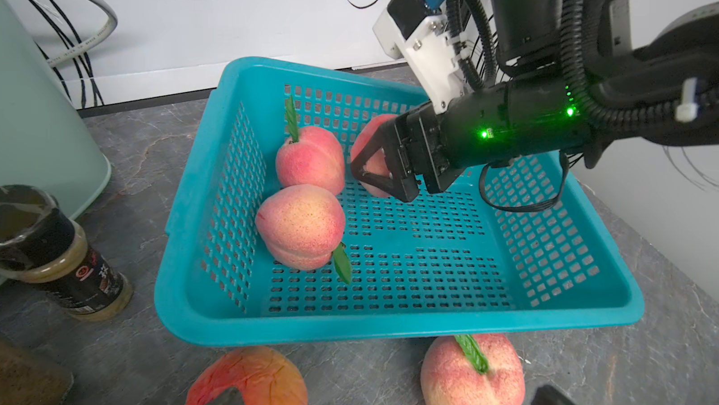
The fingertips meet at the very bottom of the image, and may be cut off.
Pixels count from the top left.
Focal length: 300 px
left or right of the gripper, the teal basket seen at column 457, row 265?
right
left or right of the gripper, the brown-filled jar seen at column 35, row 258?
left
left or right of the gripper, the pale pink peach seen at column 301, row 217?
left
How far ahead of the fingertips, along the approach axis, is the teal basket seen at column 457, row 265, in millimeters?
234
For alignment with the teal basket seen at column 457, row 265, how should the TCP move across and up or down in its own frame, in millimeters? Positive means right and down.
[83, 108]
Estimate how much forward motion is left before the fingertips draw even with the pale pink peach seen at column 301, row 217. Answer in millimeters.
162
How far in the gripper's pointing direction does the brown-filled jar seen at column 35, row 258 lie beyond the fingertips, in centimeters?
8.1
